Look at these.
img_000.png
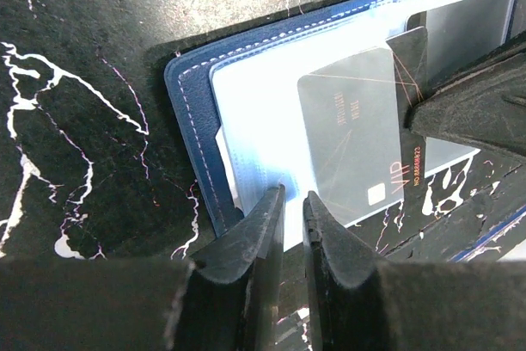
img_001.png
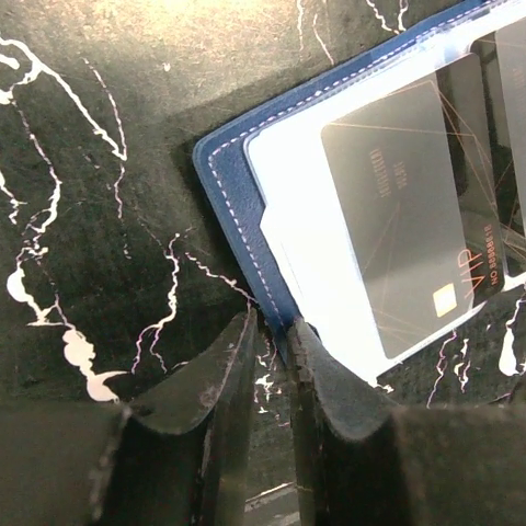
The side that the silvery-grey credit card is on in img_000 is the right.
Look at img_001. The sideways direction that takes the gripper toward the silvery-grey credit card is right.
